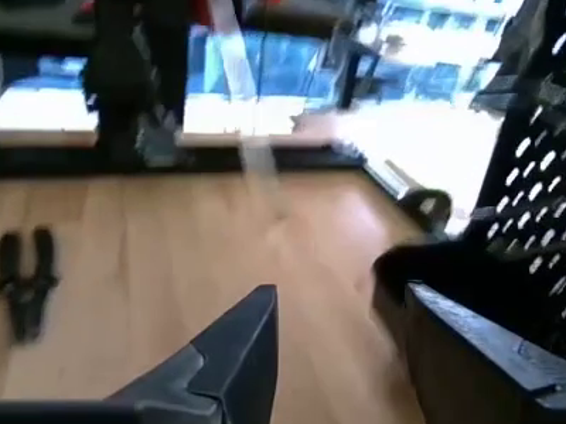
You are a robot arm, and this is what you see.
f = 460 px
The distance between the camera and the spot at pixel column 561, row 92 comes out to 307mm.
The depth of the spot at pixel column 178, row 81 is 960mm.
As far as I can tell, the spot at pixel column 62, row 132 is 731mm from the camera.
